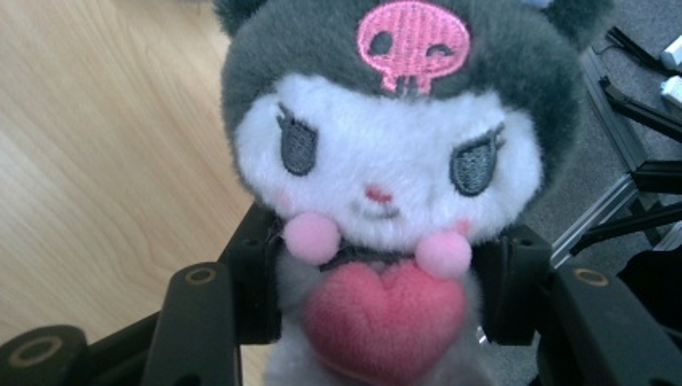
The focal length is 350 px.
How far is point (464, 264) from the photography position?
71mm

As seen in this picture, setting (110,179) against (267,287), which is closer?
(267,287)

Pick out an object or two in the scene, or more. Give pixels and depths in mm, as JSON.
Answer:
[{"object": "plush toy", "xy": [386, 176], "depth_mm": 67}]

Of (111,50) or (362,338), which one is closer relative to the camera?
(362,338)

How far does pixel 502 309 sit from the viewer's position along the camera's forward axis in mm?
75

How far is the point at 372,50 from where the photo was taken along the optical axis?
0.06 meters

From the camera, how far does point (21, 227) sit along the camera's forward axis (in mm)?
270

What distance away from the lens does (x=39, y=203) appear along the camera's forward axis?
27.1 centimetres

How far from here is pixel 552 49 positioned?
6.1 cm

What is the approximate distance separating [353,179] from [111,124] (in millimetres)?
284

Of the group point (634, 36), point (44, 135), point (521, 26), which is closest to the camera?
point (521, 26)

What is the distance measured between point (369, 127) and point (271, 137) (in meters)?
0.02

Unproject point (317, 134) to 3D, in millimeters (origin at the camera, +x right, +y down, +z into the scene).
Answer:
(-4, -11, 66)

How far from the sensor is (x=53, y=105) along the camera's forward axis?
0.876ft

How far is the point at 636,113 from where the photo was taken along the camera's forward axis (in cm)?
109.6

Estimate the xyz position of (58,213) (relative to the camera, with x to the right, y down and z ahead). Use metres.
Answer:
(-0.223, 0.016, 0.275)

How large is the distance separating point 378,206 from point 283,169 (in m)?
0.02

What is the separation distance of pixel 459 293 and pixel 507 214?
0.02m
